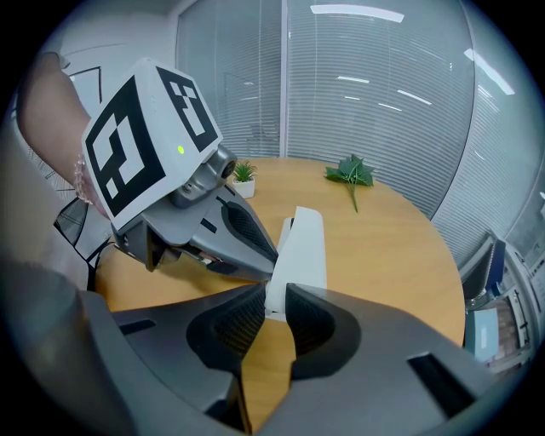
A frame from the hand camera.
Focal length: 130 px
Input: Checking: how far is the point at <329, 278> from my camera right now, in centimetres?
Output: 17.2 centimetres
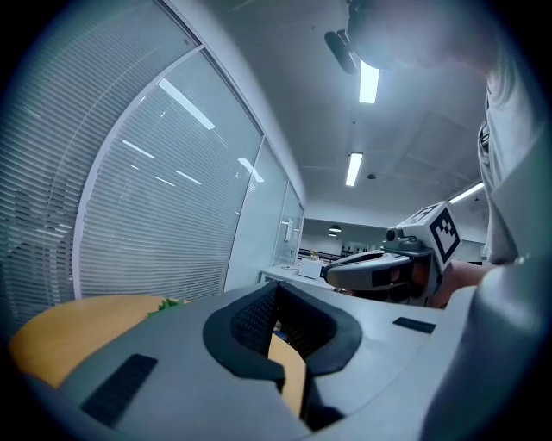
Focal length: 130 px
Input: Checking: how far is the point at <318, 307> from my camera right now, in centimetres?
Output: 6.5 centimetres
